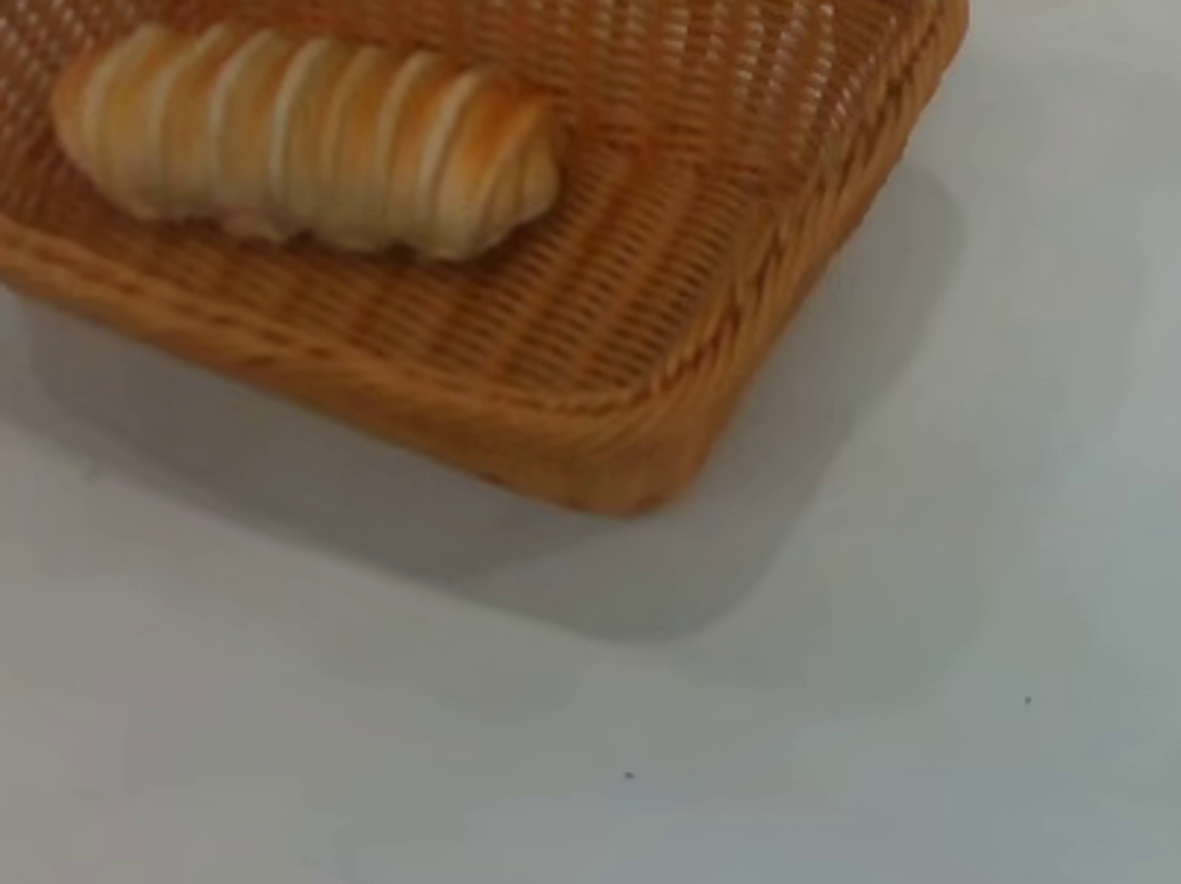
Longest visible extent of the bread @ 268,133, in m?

0.143

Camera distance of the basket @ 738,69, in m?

0.547

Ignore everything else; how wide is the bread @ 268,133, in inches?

2.3

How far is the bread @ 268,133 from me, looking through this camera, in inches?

20.2

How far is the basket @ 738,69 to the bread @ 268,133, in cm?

14.0

